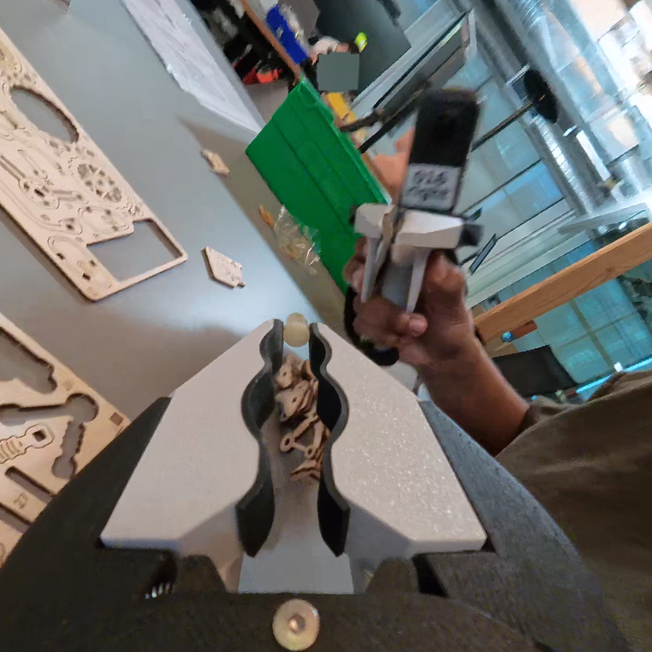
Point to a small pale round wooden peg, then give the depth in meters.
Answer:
[297,330], 0.137 meters

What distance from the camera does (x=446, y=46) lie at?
1181mm

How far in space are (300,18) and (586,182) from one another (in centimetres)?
375.4

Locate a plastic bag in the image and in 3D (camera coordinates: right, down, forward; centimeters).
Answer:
(293, 234), at (-3.8, -9.5, 42.7)

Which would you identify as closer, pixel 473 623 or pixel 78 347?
pixel 473 623

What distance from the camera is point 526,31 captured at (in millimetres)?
4684

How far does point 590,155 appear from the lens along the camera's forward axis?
4687 mm

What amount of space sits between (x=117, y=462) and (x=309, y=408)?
0.152m

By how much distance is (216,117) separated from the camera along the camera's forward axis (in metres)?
0.473

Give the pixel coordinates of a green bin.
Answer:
(305, 179)

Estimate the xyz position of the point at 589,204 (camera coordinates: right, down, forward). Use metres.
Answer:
(3.087, -1.388, 4.951)

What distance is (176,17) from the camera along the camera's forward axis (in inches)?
22.41

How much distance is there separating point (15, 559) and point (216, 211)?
11.99 inches

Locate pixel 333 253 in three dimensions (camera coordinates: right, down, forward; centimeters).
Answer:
(0.7, -8.9, 50.8)

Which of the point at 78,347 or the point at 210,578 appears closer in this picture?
the point at 210,578

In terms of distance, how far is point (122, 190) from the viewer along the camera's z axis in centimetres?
22.5

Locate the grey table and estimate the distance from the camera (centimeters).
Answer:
(141,140), 28.4 centimeters

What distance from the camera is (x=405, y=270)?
0.944 ft

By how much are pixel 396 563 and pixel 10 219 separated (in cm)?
18.6

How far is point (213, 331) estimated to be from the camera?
0.745ft

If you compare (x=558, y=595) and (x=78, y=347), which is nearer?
(x=558, y=595)
